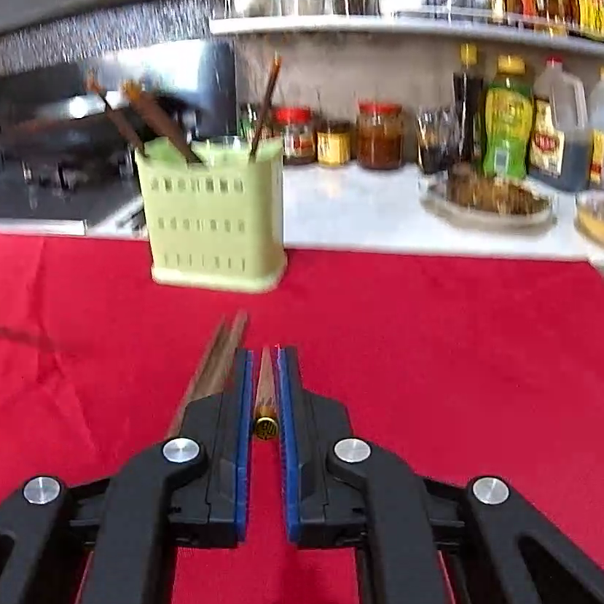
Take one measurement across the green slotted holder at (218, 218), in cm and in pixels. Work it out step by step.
Real span ~ 14.0 cm
Opposite edges: (146, 217), (283, 212)
Apparent span = sqrt((283 - 146)**2 + (217 - 212)**2) = 137 px
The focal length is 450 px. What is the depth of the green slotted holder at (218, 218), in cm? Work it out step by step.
Depth = focal length * real span / apparent span = 450 * 14.0 / 137 = 46.0 cm
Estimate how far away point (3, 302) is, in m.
0.44
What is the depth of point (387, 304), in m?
0.41
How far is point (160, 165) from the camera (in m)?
0.42
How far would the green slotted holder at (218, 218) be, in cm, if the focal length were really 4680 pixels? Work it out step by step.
Depth = focal length * real span / apparent span = 4680 * 14.0 / 137 = 478.2 cm
